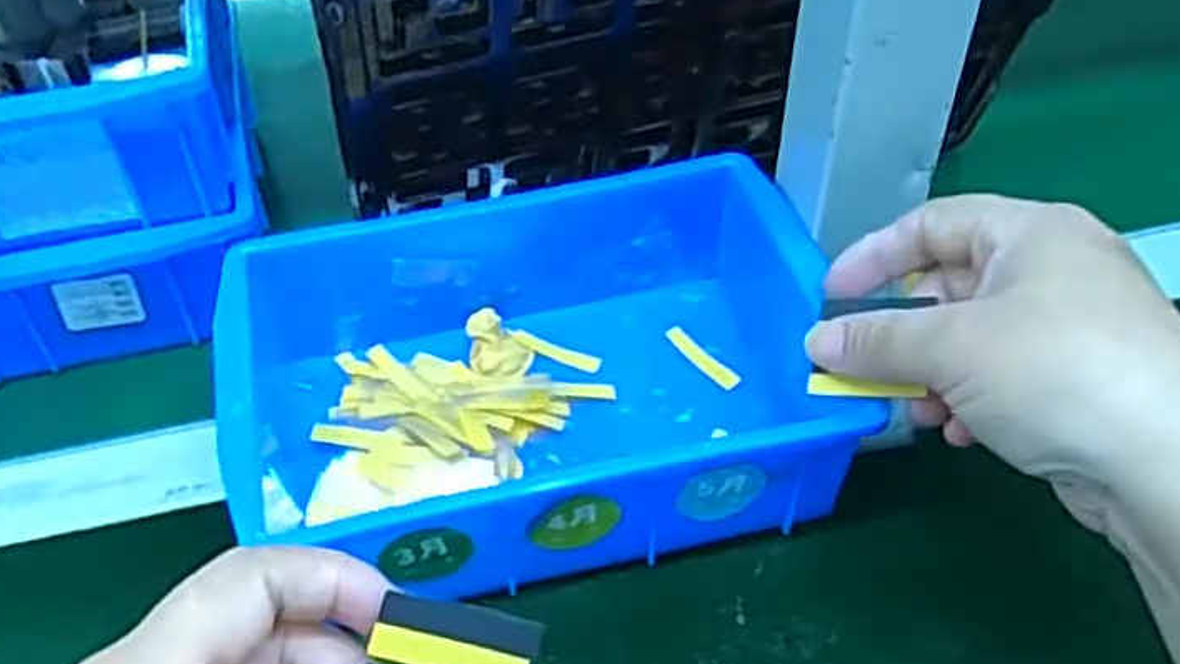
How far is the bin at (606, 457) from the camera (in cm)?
37.1
